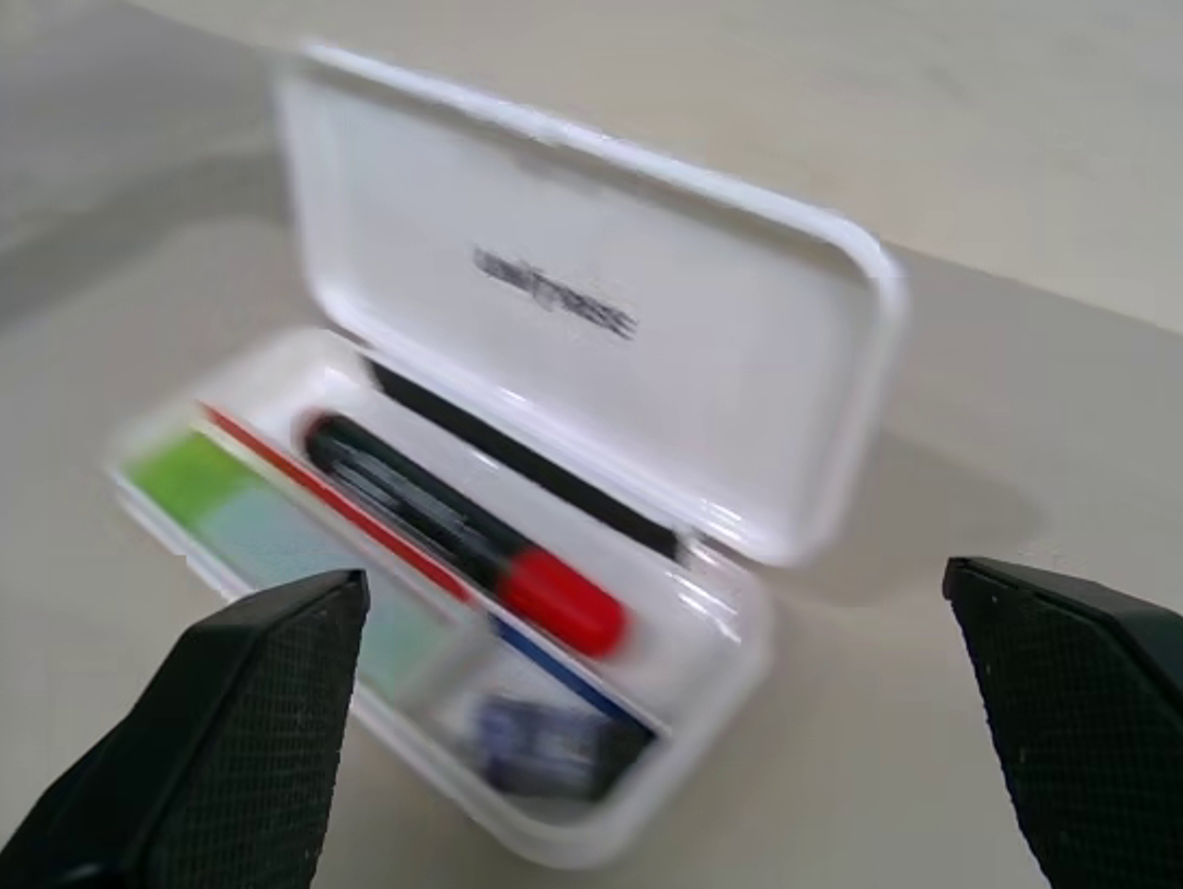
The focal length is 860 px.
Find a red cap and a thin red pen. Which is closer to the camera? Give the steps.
Red cap: pixel (555, 597), depth: about 22.4 cm
Thin red pen: pixel (336, 501), depth: about 25.0 cm
Depths: 22.4 < 25.0
Closer: red cap
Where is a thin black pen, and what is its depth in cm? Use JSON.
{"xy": [516, 460], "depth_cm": 26.5}
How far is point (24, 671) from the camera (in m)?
0.235
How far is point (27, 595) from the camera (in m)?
0.253
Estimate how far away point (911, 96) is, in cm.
43.6
